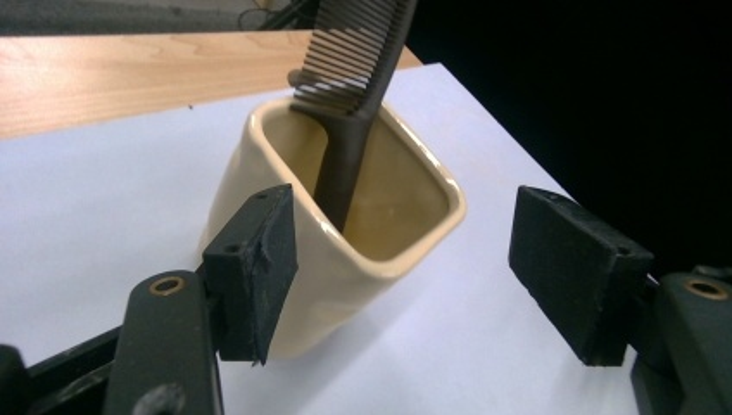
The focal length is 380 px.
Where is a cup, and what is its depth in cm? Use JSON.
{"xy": [408, 204], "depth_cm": 19.3}
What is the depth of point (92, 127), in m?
0.224
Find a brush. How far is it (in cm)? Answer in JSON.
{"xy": [342, 80], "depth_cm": 16.7}
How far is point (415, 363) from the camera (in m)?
0.240
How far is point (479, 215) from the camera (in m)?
0.375
